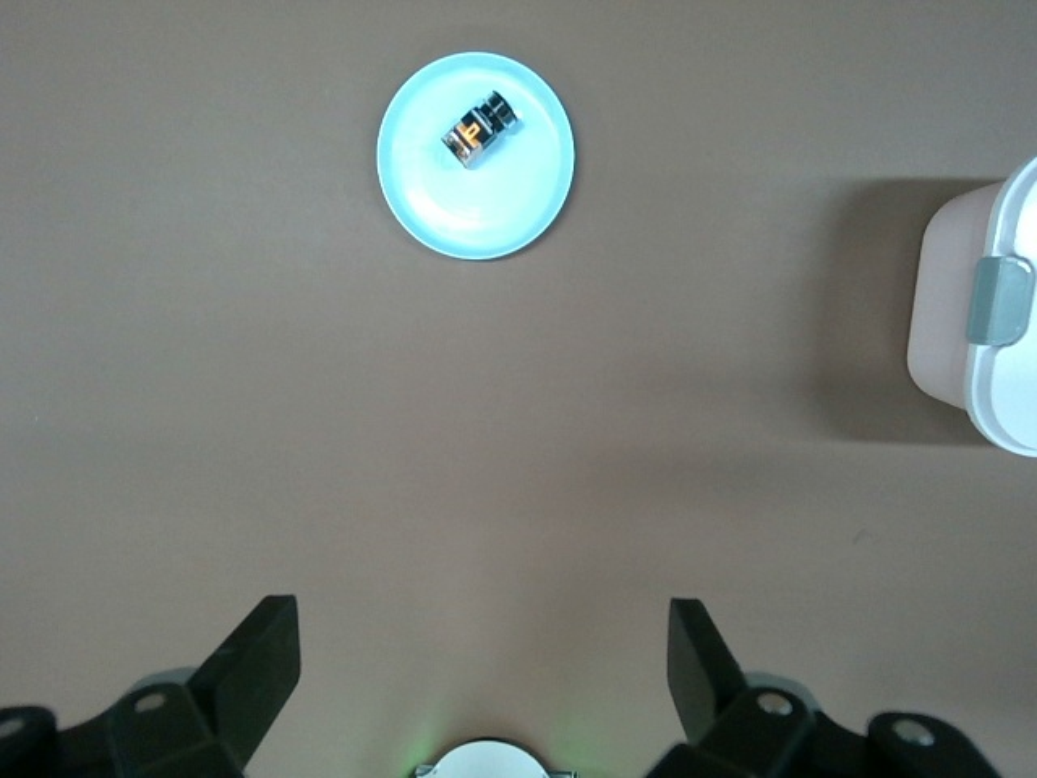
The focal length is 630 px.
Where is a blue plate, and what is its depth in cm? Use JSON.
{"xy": [520, 201], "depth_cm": 60.5}
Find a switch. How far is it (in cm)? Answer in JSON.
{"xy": [480, 133], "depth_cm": 56.4}
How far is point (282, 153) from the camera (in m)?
0.610
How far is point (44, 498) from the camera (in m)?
0.683
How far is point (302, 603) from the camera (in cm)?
69.6
